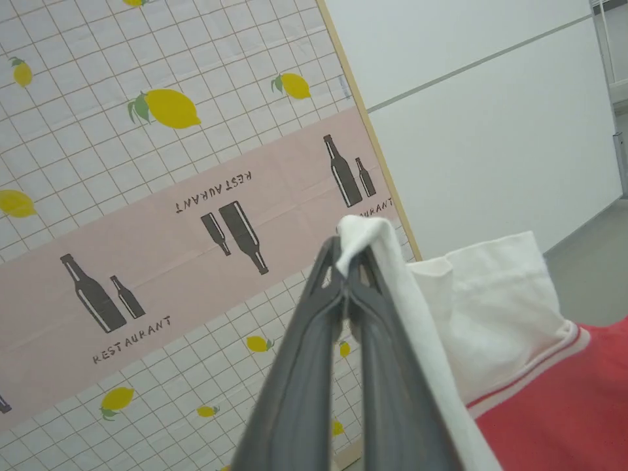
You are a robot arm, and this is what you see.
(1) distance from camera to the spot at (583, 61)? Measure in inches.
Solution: Somewhere near 46.0 in.
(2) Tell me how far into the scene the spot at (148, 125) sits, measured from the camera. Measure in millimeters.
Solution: Looks like 627 mm.
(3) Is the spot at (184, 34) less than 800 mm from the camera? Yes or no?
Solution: Yes.
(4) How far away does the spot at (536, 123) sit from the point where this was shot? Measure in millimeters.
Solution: 1148 mm or so.
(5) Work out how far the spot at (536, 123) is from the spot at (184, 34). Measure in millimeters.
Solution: Estimated: 1235 mm.
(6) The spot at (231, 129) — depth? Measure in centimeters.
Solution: Maybe 67.6 cm.
